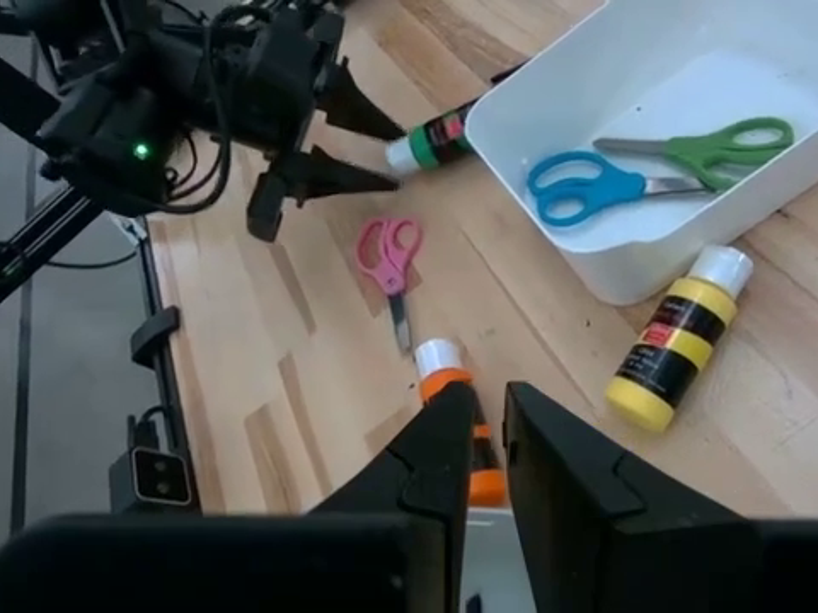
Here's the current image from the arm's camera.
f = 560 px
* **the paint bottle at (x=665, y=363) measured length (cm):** 10.2
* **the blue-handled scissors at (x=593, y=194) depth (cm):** 35.1
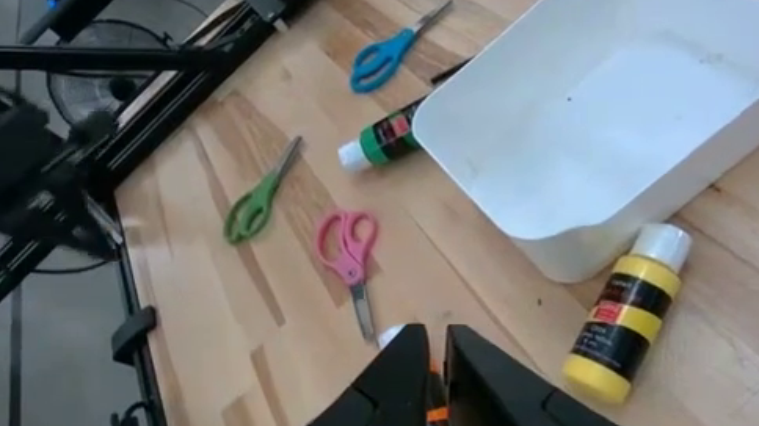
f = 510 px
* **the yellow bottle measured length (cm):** 10.2
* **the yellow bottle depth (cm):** 26.0
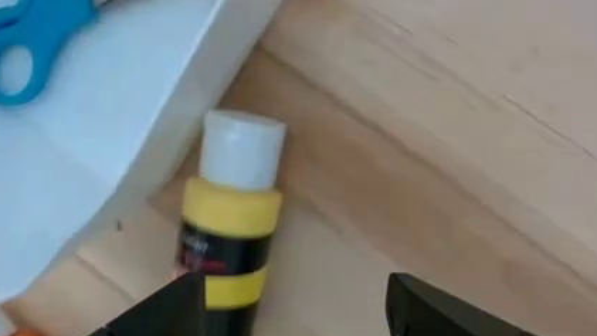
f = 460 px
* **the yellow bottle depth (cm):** 14.7
